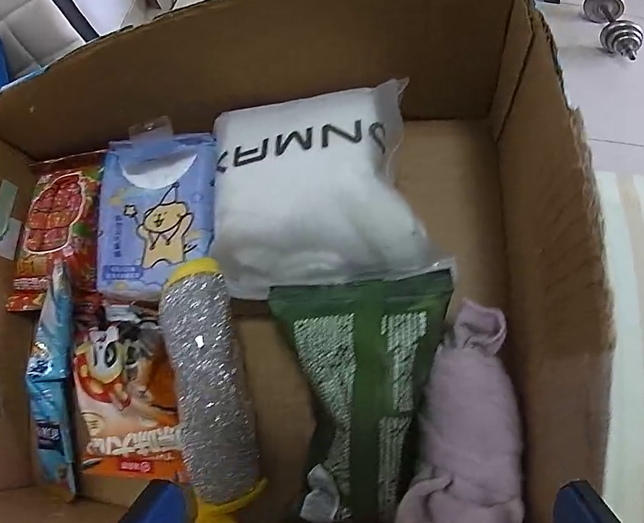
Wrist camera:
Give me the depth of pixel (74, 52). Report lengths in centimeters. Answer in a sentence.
Pixel (74, 52) is at a depth of 19.6 cm.
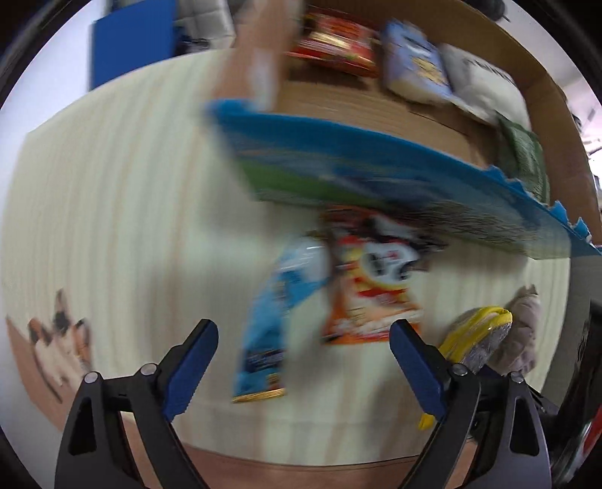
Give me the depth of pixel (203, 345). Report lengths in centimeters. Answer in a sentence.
Pixel (203, 345) is at a depth of 9.3 cm.
